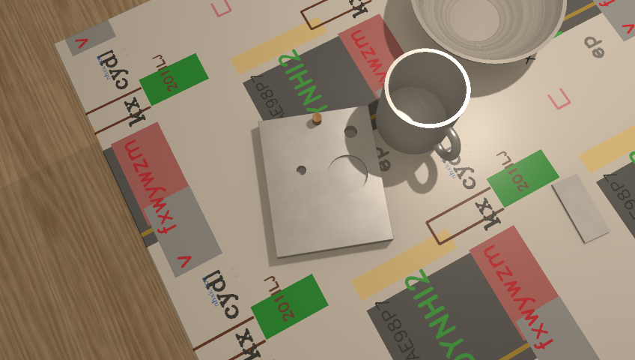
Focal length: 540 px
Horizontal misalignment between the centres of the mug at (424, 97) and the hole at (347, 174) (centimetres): 10.7 centimeters
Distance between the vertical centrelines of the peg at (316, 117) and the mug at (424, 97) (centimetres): 11.5 centimeters
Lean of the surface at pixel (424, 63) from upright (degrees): 0 degrees
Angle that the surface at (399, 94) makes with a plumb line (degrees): 89 degrees
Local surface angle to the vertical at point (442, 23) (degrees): 52 degrees
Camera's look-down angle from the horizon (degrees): 75 degrees
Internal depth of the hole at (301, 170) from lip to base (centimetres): 1.1 centimeters
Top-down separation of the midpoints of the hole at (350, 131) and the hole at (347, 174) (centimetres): 5.1 centimeters
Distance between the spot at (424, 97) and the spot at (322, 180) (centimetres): 16.3 centimeters
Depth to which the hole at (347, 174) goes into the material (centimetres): 0.4 centimeters
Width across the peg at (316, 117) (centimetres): 1.1 centimeters
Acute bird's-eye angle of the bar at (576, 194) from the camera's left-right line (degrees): 66 degrees
